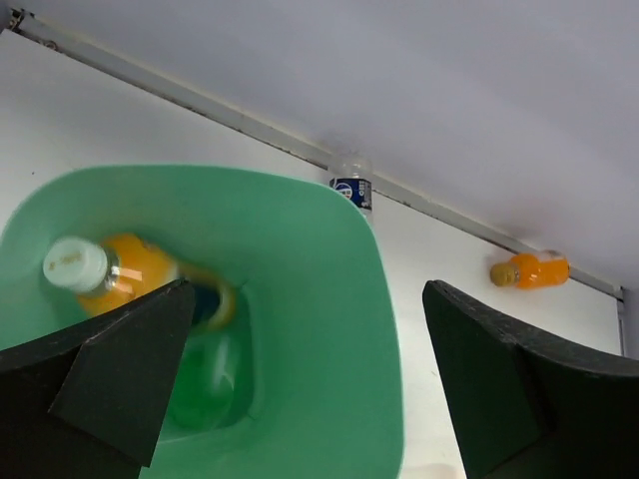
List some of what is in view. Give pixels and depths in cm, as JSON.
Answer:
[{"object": "bin", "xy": [329, 398], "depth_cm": 28.5}]

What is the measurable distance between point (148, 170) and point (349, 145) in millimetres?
396

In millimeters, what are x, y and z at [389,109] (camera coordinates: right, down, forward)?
(84, -170, 487)

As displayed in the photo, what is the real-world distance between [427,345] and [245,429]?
28.3 cm

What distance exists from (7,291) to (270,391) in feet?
0.94

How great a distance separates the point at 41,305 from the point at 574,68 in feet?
1.62

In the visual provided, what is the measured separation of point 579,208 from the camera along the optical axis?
0.60 meters

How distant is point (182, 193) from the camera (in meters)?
0.25

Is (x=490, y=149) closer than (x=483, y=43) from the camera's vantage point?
No

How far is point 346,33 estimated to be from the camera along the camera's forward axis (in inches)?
15.73

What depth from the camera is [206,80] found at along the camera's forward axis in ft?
1.64

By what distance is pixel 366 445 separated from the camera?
9.32 inches

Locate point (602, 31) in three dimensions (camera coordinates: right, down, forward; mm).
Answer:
(252, -192, 348)

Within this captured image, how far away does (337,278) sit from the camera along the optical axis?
0.29 metres

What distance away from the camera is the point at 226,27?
1.383 ft

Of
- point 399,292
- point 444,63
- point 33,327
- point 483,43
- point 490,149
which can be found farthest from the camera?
point 399,292

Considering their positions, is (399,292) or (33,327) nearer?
(33,327)

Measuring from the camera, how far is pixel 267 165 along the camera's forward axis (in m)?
0.53
